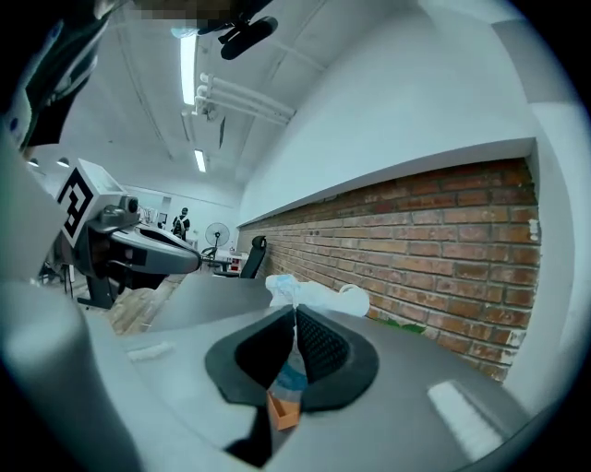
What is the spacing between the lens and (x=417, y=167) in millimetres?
384

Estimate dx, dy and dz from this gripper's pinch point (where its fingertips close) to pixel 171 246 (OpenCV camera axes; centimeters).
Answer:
(-13.7, -4.1, 2.5)

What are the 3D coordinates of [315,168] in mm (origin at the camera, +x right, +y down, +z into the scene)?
(136, -459, 884)

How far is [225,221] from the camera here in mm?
4550

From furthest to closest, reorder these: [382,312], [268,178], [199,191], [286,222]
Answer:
[199,191]
[268,178]
[286,222]
[382,312]

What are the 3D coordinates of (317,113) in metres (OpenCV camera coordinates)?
(0.194, -1.081, 0.995)

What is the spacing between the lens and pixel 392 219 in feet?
1.764

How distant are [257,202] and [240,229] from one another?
245.7 centimetres

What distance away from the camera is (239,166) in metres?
3.732

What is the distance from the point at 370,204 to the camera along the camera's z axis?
64.7 centimetres

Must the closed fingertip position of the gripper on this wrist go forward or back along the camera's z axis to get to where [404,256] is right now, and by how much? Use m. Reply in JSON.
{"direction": "forward", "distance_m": 0.367}

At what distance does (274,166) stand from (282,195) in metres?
0.710

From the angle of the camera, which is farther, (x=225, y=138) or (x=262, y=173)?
(x=225, y=138)

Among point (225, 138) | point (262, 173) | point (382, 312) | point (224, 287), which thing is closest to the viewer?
point (382, 312)

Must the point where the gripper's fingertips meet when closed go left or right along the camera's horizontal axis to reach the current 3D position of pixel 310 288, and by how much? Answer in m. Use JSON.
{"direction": "right", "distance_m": 0.020}

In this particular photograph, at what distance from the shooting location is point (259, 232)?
7.766ft

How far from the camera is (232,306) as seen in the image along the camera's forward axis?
0.613 meters

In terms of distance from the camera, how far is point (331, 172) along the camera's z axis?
0.729 m

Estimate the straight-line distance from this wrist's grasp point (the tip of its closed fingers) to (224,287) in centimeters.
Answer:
91.3

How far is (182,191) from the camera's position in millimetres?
4002

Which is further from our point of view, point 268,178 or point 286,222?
point 268,178

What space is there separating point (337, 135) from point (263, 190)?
151.4cm

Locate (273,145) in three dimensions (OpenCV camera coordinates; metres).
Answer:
(-0.363, -1.549, 2.122)

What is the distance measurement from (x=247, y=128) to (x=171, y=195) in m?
3.782

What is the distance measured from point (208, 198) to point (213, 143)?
2.507 metres

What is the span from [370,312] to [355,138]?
0.847 metres

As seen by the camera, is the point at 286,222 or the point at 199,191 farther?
the point at 199,191
